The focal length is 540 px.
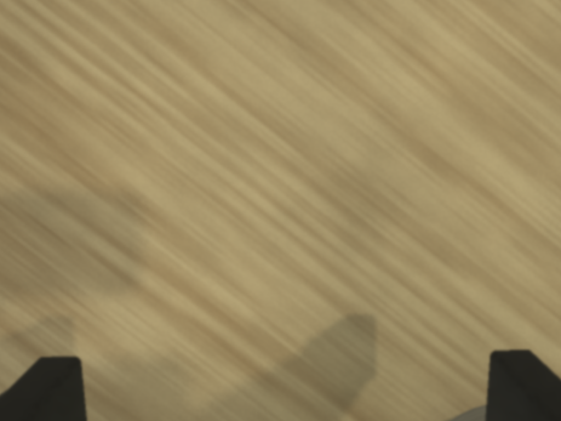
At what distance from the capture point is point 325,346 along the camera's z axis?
154 mm

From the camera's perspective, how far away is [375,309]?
0.499ft

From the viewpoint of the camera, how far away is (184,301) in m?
0.156

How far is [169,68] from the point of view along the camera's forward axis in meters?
0.149

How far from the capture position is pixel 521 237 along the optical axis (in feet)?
0.482

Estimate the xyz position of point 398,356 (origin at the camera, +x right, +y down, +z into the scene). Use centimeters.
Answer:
(3.4, 4.2, 15.3)

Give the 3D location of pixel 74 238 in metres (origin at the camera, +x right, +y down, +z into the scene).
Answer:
(-0.059, 0.008, 0.156)

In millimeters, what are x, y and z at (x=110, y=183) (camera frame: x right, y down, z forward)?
(-47, -7, 153)

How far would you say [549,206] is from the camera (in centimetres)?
14.6

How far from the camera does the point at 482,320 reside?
0.150 meters

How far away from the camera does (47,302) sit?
0.520 ft

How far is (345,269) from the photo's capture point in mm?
151
